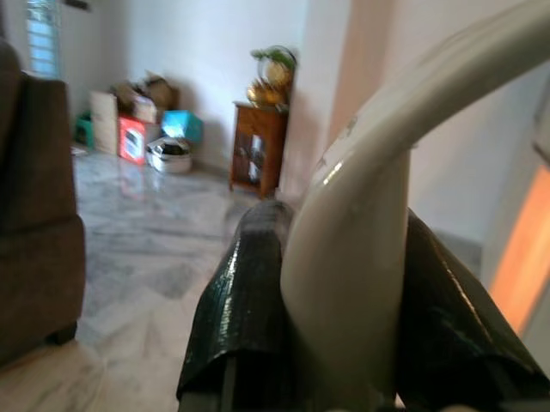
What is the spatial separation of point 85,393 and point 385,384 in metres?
1.101

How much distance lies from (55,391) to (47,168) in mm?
581

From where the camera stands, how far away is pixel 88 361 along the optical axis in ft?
3.319

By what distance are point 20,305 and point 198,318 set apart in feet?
3.366

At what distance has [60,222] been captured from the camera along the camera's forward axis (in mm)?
891

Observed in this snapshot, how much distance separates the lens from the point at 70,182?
89.1 cm

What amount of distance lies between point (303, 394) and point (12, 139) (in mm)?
961

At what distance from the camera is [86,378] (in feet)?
3.136

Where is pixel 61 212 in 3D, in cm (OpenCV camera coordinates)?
(-55.0, 3.0, 89.3)

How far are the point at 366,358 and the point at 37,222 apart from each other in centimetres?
99.1

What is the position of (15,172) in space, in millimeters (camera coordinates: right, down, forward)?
(-596, -66, 798)

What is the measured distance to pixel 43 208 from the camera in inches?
33.51

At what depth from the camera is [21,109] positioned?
31.13 inches

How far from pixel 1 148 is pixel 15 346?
0.505 m

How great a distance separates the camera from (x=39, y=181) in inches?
32.72

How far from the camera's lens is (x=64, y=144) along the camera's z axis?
0.862m

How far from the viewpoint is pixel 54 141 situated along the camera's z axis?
2.756 ft

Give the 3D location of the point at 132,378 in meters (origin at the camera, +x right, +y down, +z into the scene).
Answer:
(-0.399, 0.502, 0.972)
